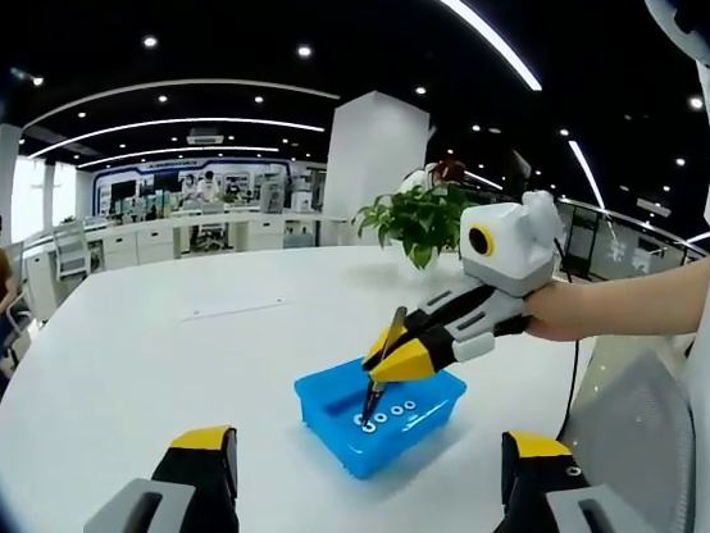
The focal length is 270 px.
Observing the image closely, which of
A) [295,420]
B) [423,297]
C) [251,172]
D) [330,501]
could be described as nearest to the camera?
[330,501]

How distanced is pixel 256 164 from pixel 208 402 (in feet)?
20.55

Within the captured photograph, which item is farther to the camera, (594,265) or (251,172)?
(251,172)

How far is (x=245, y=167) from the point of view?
5.50m

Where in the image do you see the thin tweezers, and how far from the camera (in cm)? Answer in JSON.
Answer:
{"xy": [371, 399], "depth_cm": 20.4}

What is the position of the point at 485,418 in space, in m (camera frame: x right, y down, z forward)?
(0.170, 0.195, 0.282)

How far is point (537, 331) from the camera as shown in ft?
0.68

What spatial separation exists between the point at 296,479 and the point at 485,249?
0.875ft

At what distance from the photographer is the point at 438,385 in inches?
11.89

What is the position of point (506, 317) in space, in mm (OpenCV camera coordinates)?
(114, 36, 177)

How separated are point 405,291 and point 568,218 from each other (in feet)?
17.56

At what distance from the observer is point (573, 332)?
0.593ft

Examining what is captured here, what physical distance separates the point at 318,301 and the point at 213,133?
19.539 ft

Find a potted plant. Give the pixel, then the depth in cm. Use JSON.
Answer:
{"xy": [423, 219], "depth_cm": 71.8}

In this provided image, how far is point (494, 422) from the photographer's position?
0.897 ft

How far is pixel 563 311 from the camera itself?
17.9cm

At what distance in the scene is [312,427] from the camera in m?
0.25

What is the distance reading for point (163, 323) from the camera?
444 millimetres

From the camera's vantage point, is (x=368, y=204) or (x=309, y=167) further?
(x=309, y=167)
